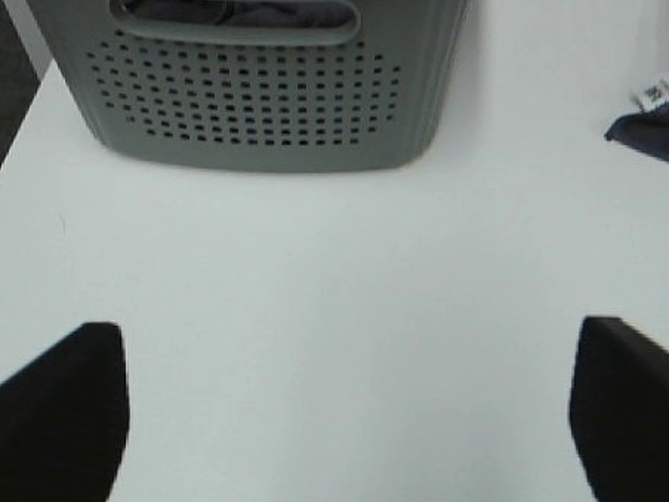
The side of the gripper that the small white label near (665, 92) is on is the right.
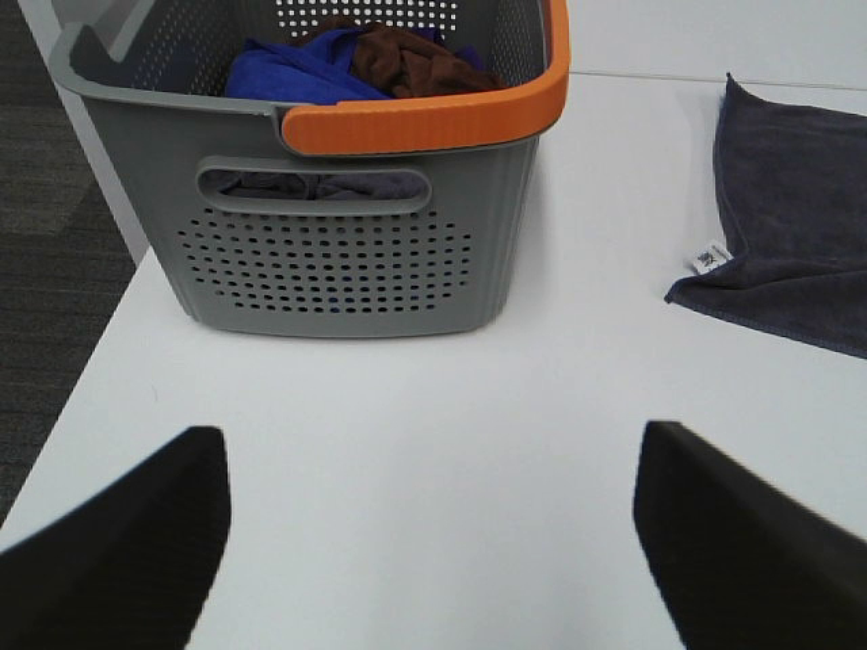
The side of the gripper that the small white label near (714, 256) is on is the right.
